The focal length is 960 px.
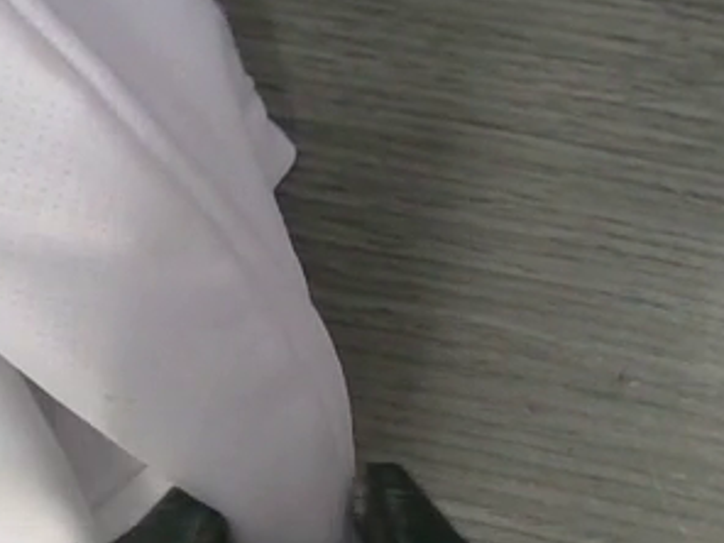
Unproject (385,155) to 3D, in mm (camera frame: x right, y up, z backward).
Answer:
(4, 19, -163)

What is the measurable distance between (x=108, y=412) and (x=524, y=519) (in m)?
0.087

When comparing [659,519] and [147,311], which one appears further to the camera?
[659,519]

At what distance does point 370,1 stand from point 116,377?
0.255 feet

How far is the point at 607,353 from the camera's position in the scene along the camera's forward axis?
6.47 inches

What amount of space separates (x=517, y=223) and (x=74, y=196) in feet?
0.255

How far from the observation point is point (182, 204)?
11.5 cm

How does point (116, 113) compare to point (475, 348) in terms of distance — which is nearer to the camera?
point (116, 113)

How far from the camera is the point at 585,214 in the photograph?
161mm

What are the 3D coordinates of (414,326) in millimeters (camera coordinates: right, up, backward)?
(9, -10, -167)

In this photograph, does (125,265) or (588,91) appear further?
(588,91)

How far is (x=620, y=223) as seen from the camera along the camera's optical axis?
0.527ft

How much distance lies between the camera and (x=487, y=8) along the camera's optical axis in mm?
157

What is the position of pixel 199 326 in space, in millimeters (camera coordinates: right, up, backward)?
(-20, -7, -117)

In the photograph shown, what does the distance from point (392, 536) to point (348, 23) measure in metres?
0.089

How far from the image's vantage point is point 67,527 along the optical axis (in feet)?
0.470

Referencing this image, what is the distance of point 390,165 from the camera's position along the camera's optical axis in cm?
16.3

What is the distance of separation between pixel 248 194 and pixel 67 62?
0.028 m

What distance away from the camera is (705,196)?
0.158 meters

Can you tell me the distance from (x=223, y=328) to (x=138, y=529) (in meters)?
0.027

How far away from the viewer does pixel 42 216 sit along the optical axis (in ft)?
0.367
